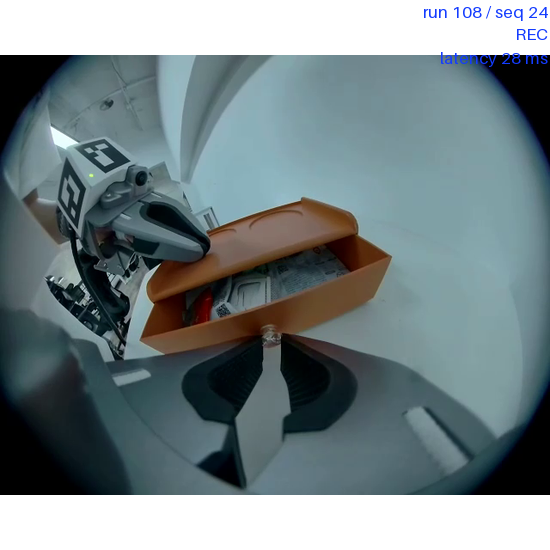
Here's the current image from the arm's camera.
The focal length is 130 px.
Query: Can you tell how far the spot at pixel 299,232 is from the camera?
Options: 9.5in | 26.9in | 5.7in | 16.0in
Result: 5.7in
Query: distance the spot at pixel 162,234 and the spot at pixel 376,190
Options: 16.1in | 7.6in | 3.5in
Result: 16.1in
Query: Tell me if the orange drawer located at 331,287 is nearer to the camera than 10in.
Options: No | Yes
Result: Yes
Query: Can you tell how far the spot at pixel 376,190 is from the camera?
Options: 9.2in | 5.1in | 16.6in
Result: 9.2in
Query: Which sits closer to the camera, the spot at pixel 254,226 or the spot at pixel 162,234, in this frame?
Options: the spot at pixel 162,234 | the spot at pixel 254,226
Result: the spot at pixel 162,234
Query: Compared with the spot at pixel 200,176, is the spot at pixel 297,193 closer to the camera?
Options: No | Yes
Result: Yes
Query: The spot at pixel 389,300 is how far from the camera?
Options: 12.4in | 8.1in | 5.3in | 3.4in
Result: 5.3in
